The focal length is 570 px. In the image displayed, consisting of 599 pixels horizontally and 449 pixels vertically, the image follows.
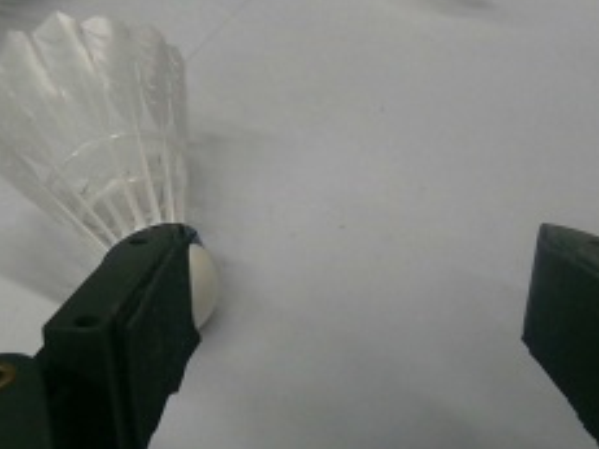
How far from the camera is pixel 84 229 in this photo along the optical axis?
14.1 cm

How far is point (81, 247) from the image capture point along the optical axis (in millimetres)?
171

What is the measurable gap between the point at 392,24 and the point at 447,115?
60 millimetres

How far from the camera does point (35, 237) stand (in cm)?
17.8

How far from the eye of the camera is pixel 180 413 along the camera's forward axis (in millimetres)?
130

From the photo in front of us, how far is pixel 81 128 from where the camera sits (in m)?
0.142

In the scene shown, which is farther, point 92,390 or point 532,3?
point 532,3

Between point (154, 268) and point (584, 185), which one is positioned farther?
point (584, 185)

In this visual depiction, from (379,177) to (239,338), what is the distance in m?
0.065

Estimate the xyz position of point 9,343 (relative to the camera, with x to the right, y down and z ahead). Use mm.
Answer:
(-78, 32, 152)

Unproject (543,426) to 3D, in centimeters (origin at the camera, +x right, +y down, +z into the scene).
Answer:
(5.1, 4.2, 11.5)

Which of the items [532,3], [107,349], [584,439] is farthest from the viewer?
[532,3]

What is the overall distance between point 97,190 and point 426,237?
0.086 meters

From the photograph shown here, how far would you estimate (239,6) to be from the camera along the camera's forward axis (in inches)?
10.01

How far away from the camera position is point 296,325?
0.141 meters

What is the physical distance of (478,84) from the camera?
19.2 cm

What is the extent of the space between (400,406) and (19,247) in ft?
0.412

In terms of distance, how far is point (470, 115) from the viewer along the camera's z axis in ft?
0.597

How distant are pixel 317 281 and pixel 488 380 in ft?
0.162

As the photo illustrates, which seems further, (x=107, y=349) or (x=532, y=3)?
(x=532, y=3)

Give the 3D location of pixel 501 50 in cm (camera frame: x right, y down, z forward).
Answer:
(7.3, -6.2, 20.2)

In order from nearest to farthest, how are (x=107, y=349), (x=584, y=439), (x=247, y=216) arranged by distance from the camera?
1. (x=107, y=349)
2. (x=584, y=439)
3. (x=247, y=216)

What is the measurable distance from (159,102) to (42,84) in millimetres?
28
